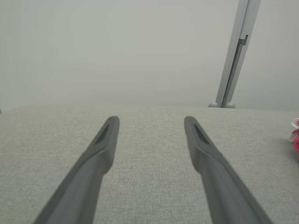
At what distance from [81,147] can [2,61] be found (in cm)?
68.3

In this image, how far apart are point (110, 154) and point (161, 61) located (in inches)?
23.14

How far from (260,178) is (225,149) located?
60 mm

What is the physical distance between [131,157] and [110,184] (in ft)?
0.161

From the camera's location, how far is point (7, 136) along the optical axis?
301 millimetres

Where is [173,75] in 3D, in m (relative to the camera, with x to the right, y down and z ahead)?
(0.093, -0.140, 0.652)

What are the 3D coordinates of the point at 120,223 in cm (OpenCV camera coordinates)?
(-2.9, 11.2, 17.1)

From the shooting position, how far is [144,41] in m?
0.599

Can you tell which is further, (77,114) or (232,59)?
(232,59)

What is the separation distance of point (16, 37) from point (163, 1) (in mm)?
547

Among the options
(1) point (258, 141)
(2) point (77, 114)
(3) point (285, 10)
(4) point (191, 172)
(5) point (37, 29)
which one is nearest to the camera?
(4) point (191, 172)

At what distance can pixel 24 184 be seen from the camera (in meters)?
0.211

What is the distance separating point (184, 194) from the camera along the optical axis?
7.68 inches

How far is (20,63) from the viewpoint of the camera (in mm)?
676

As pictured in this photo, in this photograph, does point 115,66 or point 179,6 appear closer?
point 179,6

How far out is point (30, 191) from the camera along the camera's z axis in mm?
203

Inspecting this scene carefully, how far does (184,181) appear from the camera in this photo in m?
0.210

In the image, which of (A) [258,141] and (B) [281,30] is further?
(B) [281,30]

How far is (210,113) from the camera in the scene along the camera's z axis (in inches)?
14.76

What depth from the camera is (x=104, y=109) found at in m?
0.393

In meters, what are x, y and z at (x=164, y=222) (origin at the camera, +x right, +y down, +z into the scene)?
(0.015, 0.111, 0.170)

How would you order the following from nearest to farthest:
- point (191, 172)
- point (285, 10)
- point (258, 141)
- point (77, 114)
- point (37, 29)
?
point (191, 172), point (258, 141), point (77, 114), point (285, 10), point (37, 29)

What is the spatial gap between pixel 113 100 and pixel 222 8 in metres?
0.522
